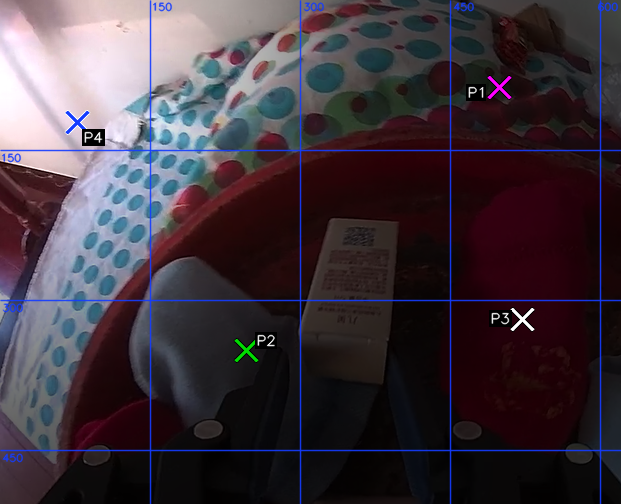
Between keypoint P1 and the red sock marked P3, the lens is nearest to the red sock marked P3.
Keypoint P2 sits 12.9 centimetres from the camera.
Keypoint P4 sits 70.5 centimetres from the camera.
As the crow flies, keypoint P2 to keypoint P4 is 83.6 centimetres.
